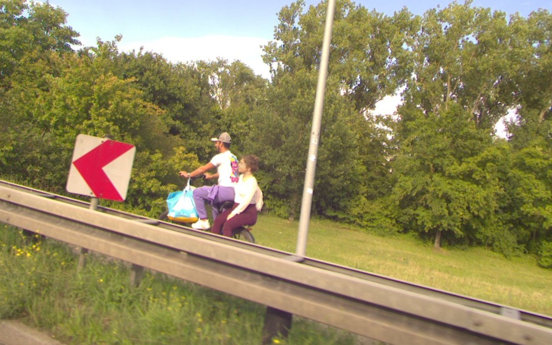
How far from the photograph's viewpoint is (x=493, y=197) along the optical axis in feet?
118

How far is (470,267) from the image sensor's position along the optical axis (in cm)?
3165

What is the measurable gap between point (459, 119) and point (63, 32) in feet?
98.8

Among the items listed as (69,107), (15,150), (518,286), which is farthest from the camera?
(518,286)

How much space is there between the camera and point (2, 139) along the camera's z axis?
38.7ft

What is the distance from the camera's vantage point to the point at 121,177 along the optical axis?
3.89 m

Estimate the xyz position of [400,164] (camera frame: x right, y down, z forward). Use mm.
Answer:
(11570, -731, 41488)

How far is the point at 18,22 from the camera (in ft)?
85.0

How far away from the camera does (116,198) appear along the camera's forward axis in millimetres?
3875

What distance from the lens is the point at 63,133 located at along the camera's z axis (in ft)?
49.5

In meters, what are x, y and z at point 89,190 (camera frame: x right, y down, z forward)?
(-1.62, 0.15, 3.81)

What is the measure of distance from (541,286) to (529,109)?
41733 mm

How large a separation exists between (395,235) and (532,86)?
35.5 metres

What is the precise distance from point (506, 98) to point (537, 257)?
29.9 metres

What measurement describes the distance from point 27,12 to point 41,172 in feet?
61.3

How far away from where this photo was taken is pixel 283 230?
3384 cm

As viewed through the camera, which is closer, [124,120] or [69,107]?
[69,107]

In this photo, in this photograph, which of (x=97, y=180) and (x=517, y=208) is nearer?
(x=97, y=180)

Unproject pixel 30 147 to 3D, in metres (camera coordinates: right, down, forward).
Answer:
(-7.41, -0.72, 13.15)

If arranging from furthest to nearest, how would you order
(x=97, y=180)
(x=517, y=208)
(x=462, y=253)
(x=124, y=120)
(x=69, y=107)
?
1. (x=517, y=208)
2. (x=462, y=253)
3. (x=124, y=120)
4. (x=69, y=107)
5. (x=97, y=180)

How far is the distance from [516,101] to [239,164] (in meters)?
65.6

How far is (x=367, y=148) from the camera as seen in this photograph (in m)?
43.0

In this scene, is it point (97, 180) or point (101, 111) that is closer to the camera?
point (97, 180)
